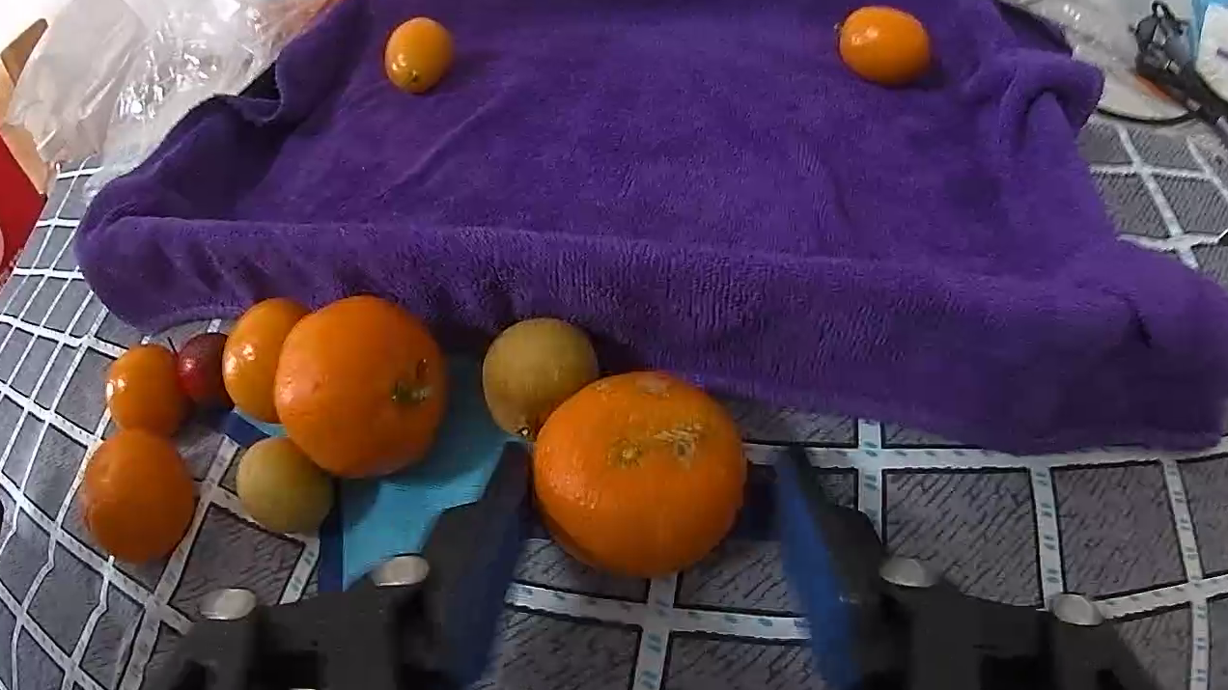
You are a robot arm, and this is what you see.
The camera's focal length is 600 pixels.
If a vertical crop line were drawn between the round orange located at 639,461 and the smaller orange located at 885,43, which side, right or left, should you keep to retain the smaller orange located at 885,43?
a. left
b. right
b. right
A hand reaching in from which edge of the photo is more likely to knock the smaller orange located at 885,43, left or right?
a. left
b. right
b. right
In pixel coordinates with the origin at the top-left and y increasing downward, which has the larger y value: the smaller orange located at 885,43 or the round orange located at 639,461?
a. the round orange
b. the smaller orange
a. the round orange
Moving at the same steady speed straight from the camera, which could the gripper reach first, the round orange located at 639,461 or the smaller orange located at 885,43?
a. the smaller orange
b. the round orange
b. the round orange
